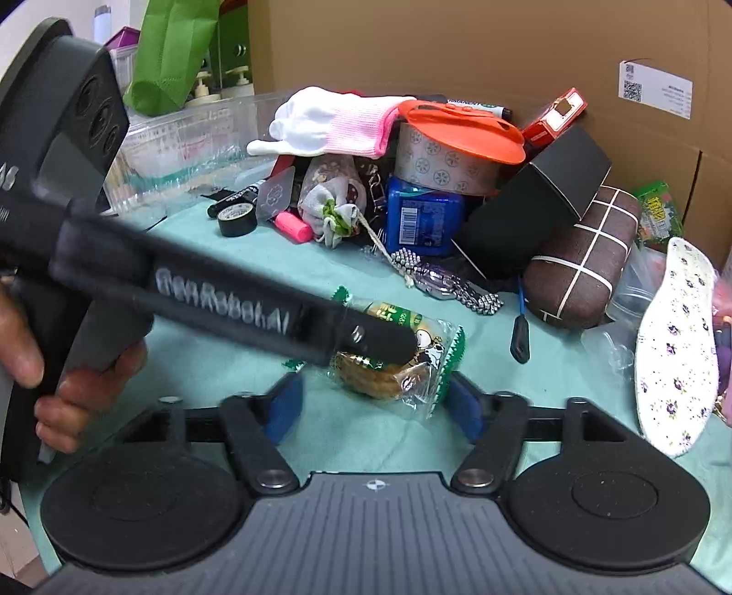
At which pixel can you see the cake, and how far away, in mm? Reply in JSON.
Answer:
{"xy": [378, 381], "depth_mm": 147}

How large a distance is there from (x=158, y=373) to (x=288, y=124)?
9.34 inches

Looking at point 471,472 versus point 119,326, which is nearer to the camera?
point 471,472

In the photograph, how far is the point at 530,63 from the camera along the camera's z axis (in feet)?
0.856

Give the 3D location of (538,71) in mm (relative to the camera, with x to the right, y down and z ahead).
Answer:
(166, -227, 261)

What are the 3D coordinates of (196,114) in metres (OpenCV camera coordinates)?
(-0.322, -0.327, 0.490)

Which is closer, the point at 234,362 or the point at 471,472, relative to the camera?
the point at 471,472

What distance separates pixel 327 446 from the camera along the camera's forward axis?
13.9cm

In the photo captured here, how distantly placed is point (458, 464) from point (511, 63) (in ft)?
1.180

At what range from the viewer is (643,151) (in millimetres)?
235

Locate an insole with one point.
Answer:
[677,348]

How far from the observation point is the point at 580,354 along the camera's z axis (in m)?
0.175

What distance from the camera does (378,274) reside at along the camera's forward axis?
25.0cm

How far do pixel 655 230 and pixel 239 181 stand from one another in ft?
1.594

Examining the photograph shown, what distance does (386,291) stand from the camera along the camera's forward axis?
23.3cm

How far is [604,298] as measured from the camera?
0.173 m

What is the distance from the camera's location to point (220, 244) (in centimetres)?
29.5

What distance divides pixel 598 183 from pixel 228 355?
0.841 ft

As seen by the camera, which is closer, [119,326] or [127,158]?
[119,326]
